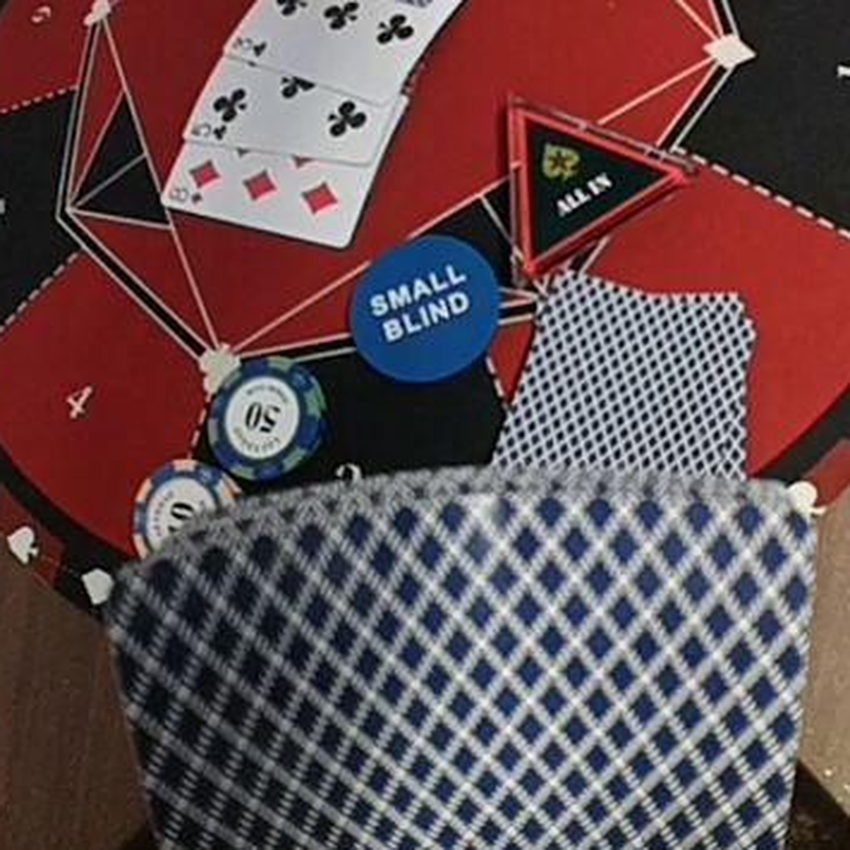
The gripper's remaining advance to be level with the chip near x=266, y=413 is 15.0 cm.
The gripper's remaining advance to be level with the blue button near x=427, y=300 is 16.9 cm.
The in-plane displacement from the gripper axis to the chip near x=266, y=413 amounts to 7.4 cm to the left and 3.8 cm down.
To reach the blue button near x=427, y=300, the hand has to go left.
